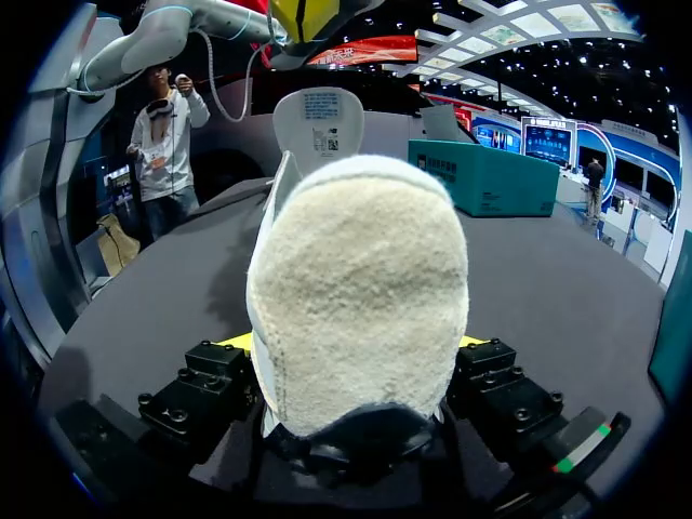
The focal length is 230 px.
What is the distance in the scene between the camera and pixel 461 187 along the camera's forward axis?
0.421 m

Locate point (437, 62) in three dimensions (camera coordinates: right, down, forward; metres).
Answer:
(1.965, -4.256, 3.635)

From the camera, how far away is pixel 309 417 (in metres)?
0.050

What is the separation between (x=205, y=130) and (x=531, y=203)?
290.1 cm

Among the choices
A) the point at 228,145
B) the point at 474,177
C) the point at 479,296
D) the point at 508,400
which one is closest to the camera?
the point at 508,400

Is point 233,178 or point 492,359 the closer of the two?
point 492,359

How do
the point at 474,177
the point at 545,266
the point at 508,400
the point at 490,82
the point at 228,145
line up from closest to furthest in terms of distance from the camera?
the point at 508,400 → the point at 545,266 → the point at 474,177 → the point at 228,145 → the point at 490,82

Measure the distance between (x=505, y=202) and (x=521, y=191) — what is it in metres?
0.057

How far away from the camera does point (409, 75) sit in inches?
156.47

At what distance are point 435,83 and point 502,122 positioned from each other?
1.903 metres

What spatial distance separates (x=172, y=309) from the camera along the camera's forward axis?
0.168 m

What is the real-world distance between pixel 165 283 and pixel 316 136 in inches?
9.32

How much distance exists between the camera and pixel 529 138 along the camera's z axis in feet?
13.298

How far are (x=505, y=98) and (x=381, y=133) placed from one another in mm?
4876

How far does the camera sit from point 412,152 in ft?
2.109

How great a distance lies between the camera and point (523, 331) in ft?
0.459

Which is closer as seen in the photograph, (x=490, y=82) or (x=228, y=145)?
(x=228, y=145)

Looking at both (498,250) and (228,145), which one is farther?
(228,145)

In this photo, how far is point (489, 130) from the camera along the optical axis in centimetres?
411.9

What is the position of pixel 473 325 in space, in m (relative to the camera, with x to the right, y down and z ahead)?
(0.096, 0.061, 0.156)

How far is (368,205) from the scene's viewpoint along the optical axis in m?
0.048

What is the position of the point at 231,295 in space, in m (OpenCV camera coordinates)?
(-0.113, 0.044, 0.195)

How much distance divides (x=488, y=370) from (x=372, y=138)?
2.634 meters
